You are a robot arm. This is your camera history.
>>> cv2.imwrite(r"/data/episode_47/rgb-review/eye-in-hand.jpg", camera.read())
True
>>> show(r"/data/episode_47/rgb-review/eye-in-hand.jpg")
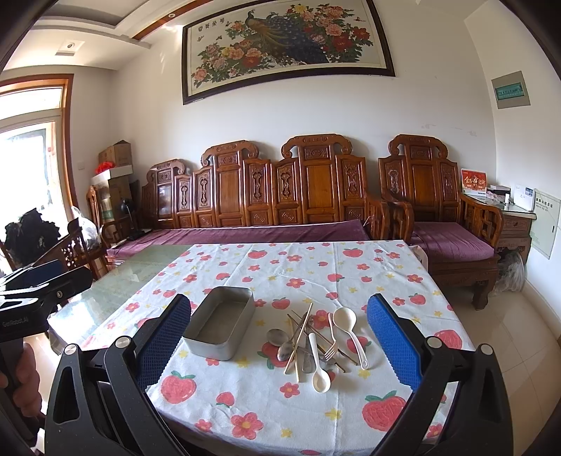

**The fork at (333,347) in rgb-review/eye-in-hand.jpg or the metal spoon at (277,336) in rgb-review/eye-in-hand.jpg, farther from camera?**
the metal spoon

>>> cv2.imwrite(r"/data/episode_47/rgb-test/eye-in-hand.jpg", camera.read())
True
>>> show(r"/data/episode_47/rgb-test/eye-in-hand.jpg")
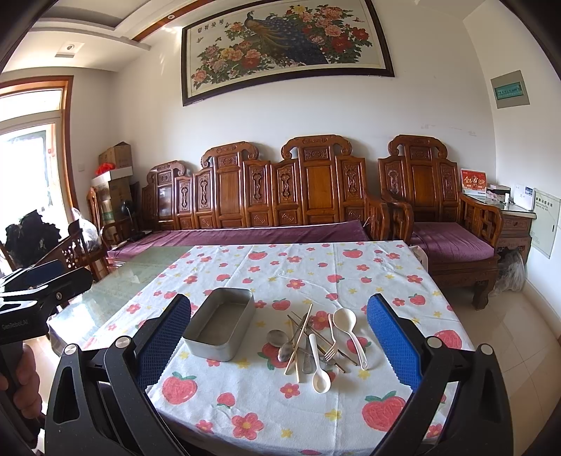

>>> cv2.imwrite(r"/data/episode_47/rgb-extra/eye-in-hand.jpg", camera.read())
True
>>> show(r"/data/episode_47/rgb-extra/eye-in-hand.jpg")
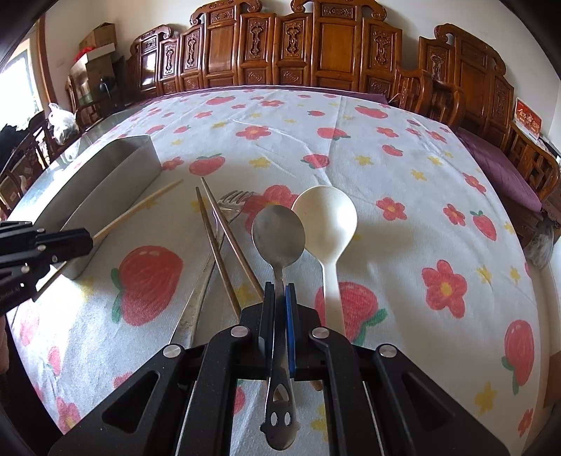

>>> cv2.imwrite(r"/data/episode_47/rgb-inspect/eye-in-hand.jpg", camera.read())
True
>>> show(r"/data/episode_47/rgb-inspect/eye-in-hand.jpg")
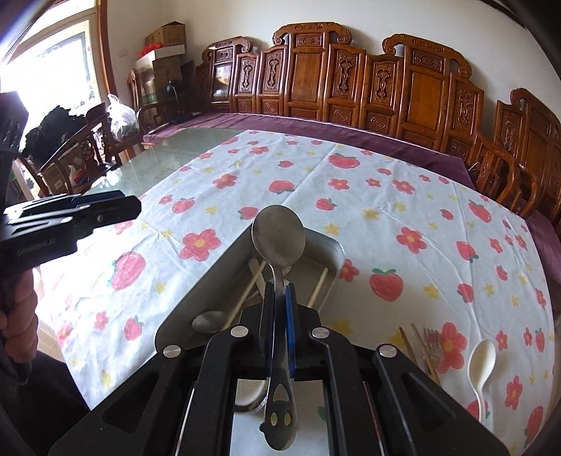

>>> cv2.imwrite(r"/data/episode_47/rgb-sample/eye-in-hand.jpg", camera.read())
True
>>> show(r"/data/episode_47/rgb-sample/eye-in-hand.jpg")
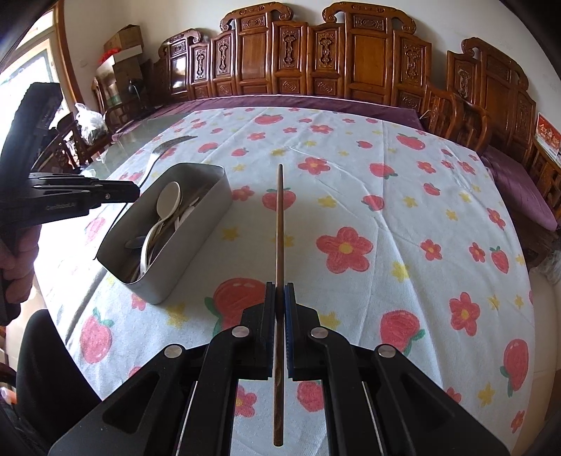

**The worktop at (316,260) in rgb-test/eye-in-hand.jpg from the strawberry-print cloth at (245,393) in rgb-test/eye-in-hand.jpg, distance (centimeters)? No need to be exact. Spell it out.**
fifty-six centimetres

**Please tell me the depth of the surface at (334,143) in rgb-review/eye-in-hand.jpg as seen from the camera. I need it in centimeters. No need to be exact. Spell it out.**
one hundred forty-three centimetres

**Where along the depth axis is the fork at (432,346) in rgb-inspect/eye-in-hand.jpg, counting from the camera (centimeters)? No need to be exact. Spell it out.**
nineteen centimetres

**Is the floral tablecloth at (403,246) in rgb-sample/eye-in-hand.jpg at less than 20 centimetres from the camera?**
no

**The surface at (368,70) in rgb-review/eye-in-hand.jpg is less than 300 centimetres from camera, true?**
yes

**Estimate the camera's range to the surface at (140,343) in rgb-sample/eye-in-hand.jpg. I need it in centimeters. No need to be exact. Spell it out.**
nineteen centimetres

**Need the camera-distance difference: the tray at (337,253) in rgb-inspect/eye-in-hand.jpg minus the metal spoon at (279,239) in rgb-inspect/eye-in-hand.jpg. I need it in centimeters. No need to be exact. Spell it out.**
nine centimetres

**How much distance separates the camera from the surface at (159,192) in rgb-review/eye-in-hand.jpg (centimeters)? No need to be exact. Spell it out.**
one hundred eighty-six centimetres

